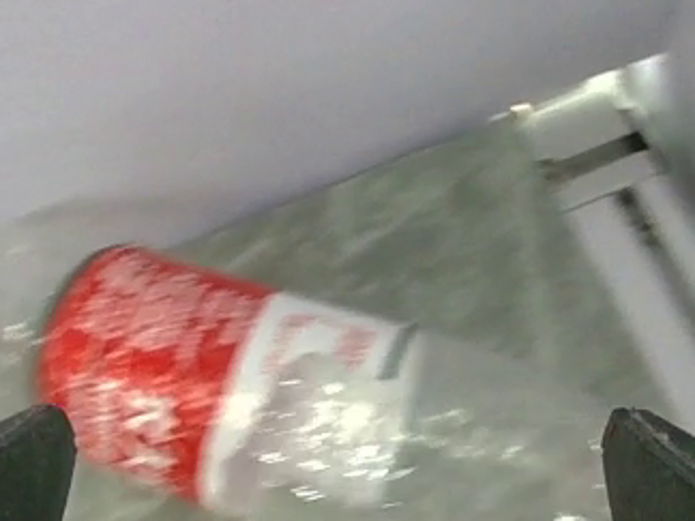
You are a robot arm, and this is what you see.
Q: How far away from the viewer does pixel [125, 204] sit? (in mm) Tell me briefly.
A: Estimated at 287mm.
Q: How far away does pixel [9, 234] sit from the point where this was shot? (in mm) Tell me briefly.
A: Roughly 278mm.
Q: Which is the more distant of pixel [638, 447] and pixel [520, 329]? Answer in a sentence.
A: Pixel [520, 329] is more distant.
